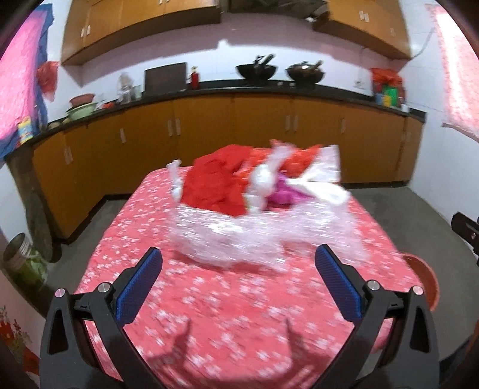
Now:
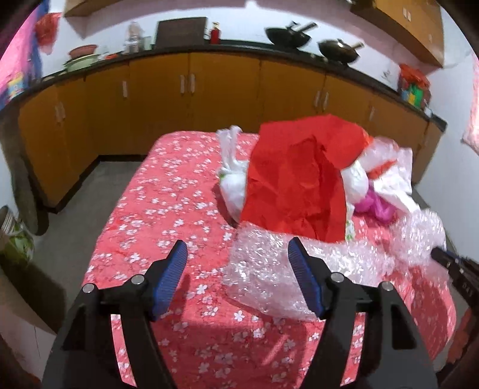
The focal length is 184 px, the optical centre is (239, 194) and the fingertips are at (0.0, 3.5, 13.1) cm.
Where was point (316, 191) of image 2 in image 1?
[219, 187]
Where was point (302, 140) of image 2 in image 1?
[211, 161]
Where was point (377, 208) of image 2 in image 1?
[293, 198]
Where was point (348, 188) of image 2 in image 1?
[253, 185]
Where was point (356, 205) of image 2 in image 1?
[268, 197]
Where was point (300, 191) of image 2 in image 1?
[208, 189]
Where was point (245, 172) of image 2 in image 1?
[182, 185]
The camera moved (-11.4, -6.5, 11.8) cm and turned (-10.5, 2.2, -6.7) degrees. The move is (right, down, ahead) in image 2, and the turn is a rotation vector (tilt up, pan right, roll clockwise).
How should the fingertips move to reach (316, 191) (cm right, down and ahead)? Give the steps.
Match in image 1: (219, 187)
Lens distortion: small
Corrected for the turn = (219, 187) rotated by (10.5, -2.2, 6.7) degrees = (214, 150)
Shift in x = 214 - 316 = -102 px
Pixels from centre = 214 - 239 = -25 px
Depth = (focal length * move right - pixels from centre * move ahead) / shift = (184 * (-11.4) - (-25) * 11.8) / (-102) = (-2097.6 - (-295)) / (-102) = -1802.6 / (-102) = 17.7 cm
Right of the camera ≈ 7.8 cm
Down from the camera ≈ -0.3 cm
Offset = (right, down, depth) - fingertips = (7.8, -0.3, 17.7) - (0.0, 3.5, 13.1) = (7.8, -3.8, 4.6) cm
If I closed now, would that point be between the fingertips? no
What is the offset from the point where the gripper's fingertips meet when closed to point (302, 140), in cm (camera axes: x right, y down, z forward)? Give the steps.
Match in image 1: (211, 161)
Lens distortion: small
Corrected for the turn = (211, 161) rotated by (10.5, -2.2, 6.7) degrees = (208, 121)
Shift in x = 208 - 302 = -94 px
Pixels from centre = 208 - 239 = -31 px
Depth = (focal length * move right - pixels from centre * move ahead) / shift = (184 * (-11.4) - (-31) * 11.8) / (-94) = (-2097.6 - (-365.8)) / (-94) = -1731.8 / (-94) = 18.4 cm
Right of the camera ≈ 6.8 cm
Down from the camera ≈ -5.8 cm
Offset = (right, down, depth) - fingertips = (6.8, -5.8, 18.4) - (0.0, 3.5, 13.1) = (6.8, -9.3, 5.3) cm
If I closed now, would that point be between the fingertips? no
